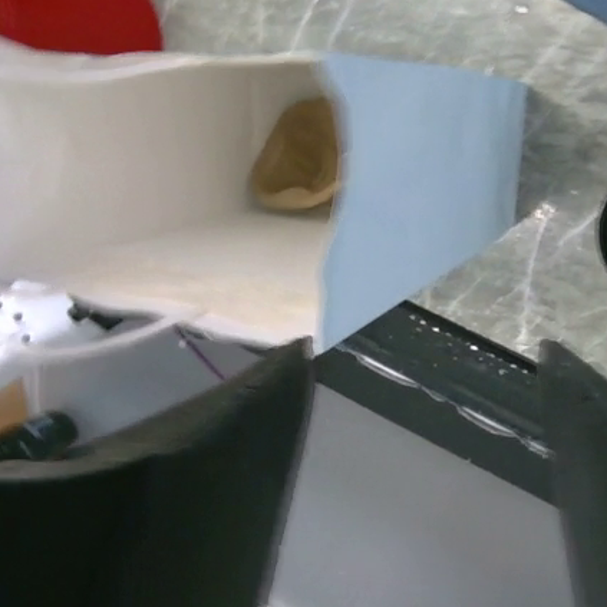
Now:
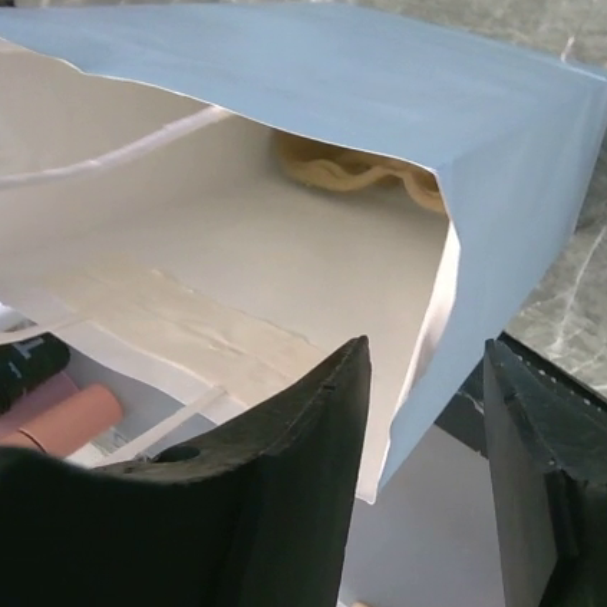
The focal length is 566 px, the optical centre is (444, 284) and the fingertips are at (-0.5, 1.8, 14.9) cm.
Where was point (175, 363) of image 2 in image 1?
[168, 300]
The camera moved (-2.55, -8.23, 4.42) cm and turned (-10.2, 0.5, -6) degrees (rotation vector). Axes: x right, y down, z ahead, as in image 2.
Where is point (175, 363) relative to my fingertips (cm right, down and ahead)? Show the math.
In image 1: (168, 300)
Lens distortion: small
Corrected for the turn = (168, 300) rotated by (10.2, -0.5, 6) degrees = (163, 169)
Parallax in y = 169 - 363 = -194 px
Pixels from centre = 169 - 284 = -115 px
Depth = (focal length * move down - pixels from centre * move ahead) / parallax = (566 * (-8.23) - (-115) * 4.42) / (-194) = (-4658.18 - (-508.3)) / (-194) = -4149.88 / (-194) = 21.4 cm
Right of the camera = (x - centre x) * depth / focal length = (175 - 444) * 21.4 / 566 = -10.2 cm
Down from the camera = (y - centre y) * depth / focal length = (363 - 284) * 21.4 / 566 = 3.0 cm
From the fingertips = (right, down, depth) - fingertips = (-10.2, 3.0, 21.4) - (-0.5, 1.8, 14.9) = (-9.7, 1.2, 6.5) cm
Between the fingers? no
